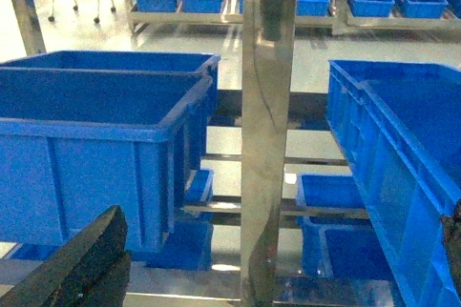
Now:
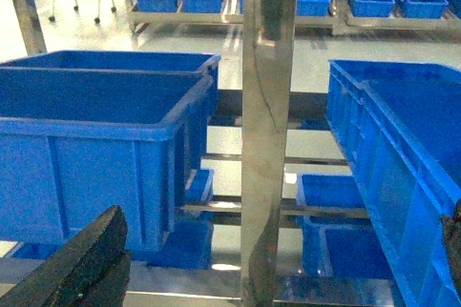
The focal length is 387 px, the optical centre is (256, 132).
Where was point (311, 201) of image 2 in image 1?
[311, 201]
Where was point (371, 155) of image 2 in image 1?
[371, 156]
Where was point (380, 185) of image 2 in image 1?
[380, 185]
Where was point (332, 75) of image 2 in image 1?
[332, 75]
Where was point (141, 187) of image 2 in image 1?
[141, 188]
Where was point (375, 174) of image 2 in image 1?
[375, 175]
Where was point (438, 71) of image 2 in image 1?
[438, 71]
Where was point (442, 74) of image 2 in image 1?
[441, 74]
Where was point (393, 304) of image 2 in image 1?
[393, 305]
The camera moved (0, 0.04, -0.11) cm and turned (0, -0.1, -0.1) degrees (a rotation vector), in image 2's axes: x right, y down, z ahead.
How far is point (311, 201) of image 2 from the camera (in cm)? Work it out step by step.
Same point in image 1: (311, 201)
Lens distortion: small
With the camera's turn undone = (311, 201) rotated by (0, 0.1, 0.1) degrees = (312, 201)
Disparity in x = 312 − 311 = 1 px, too small to triangulate
Depth by eye ≈ 128.1 cm
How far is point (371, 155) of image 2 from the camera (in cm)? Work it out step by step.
Same point in image 1: (371, 156)
Lens distortion: small
With the camera's turn undone = (371, 156) rotated by (0, 0.1, 0.1) degrees = (372, 156)
Disparity in x = 372 − 371 = 1 px, too small to triangulate
Depth by eye ≈ 60.4 cm
